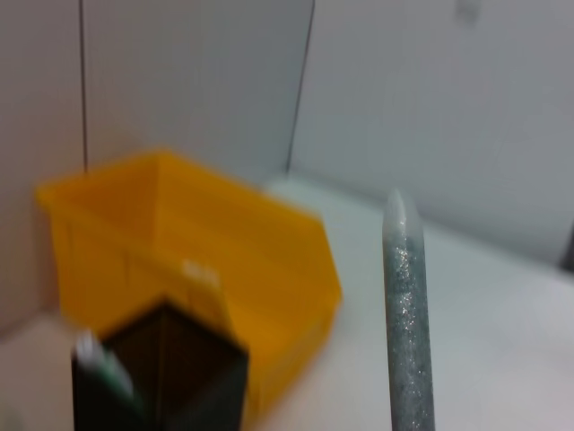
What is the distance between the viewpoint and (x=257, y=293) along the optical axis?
504 mm

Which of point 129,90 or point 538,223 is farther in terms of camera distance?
point 538,223

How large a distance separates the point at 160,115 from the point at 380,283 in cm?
29.4

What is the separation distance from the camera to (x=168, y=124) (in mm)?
544

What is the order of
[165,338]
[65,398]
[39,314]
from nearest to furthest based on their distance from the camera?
[165,338] < [65,398] < [39,314]

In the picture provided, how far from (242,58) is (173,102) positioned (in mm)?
125

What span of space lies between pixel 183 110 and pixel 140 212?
115 millimetres

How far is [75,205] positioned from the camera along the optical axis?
1.470 feet

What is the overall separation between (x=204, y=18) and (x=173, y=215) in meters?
0.195

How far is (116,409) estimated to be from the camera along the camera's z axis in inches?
11.22

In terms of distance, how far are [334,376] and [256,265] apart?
0.385 feet

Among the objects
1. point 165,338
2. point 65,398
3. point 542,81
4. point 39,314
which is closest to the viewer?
point 165,338

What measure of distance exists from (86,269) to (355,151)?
465 millimetres

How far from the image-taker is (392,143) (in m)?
0.764

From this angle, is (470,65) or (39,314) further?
(470,65)

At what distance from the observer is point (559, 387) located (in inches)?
19.63

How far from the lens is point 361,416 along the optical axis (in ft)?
1.425

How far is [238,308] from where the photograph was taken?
520 millimetres

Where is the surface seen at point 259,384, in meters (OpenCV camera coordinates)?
(-0.014, 0.112, 0.369)

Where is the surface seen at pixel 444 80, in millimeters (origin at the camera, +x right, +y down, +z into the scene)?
(209, -176, 704)

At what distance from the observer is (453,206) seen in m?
0.762

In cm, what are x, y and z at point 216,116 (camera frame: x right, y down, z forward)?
(-7.2, -11.5, 61.5)

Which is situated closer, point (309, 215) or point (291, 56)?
point (309, 215)
